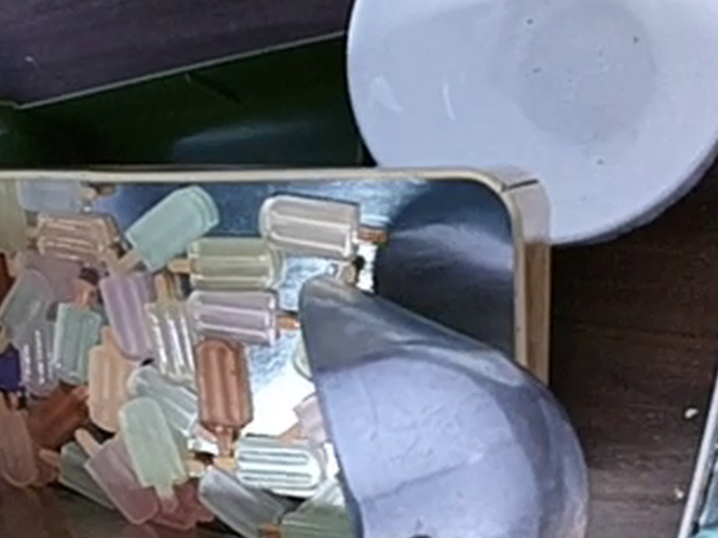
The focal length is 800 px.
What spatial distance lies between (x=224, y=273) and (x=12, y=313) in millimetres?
87

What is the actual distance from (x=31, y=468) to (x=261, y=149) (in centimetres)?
15.7

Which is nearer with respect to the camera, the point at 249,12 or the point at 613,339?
the point at 613,339

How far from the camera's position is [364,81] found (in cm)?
23.1

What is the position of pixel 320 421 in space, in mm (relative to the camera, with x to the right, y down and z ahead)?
(-10, 41, 213)

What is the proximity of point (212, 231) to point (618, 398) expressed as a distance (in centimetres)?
13.6

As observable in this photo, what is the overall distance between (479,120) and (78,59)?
0.858ft

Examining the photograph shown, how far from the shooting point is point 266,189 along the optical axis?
0.206 metres

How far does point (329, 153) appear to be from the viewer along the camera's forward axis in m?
0.307

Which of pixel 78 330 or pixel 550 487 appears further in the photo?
pixel 78 330

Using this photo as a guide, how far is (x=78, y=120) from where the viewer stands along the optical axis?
13.56 inches

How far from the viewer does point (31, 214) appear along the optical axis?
0.796 feet

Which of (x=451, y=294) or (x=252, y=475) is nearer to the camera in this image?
(x=451, y=294)

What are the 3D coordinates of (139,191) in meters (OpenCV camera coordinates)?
(-0.063, -0.021, 0.223)

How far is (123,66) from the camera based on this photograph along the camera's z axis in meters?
0.385

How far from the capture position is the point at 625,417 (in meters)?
0.243

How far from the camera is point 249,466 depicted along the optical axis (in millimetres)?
224
